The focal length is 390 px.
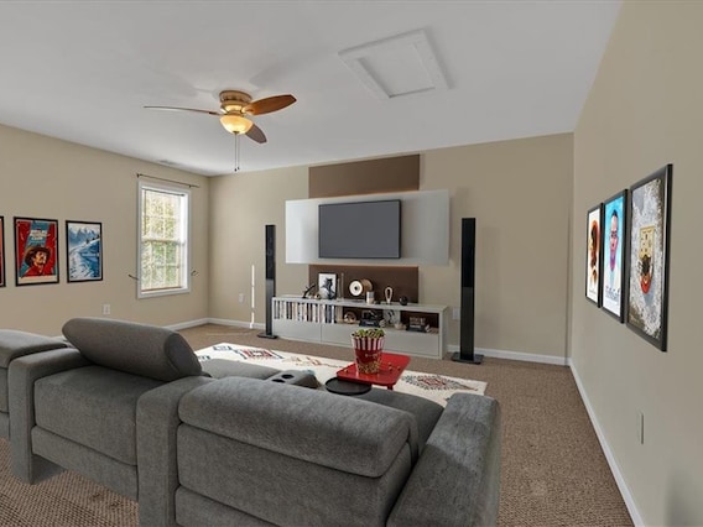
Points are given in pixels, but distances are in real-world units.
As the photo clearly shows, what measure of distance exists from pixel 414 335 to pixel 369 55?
3.08 m

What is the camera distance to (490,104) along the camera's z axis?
134 inches

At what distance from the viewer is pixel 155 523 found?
1417mm

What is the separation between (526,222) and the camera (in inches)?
174

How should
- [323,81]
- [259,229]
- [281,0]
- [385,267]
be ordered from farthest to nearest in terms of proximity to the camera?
[259,229] > [385,267] > [323,81] > [281,0]

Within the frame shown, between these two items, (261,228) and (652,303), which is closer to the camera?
(652,303)

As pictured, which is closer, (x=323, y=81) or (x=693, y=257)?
(x=693, y=257)

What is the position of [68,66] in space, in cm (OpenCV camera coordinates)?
(-198, -138, 264)

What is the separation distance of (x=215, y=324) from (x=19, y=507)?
4695 mm

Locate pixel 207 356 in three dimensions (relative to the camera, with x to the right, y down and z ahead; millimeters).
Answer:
(-1678, 1084, 4437)

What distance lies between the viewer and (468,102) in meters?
3.35

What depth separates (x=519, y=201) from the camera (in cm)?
444

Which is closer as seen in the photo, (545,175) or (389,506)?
(389,506)

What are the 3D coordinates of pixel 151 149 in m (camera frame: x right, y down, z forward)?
(-2.48, -1.42, 4.72)

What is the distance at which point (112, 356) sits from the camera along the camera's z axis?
1.76 metres

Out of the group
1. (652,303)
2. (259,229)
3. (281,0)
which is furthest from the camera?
(259,229)

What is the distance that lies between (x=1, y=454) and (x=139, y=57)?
2.58 metres

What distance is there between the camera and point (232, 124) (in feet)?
9.77

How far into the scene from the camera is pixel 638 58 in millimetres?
1874

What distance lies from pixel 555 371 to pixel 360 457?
3676 millimetres

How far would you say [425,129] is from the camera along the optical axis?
407cm

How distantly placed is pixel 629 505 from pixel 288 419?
1.80 m

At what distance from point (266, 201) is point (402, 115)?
301cm
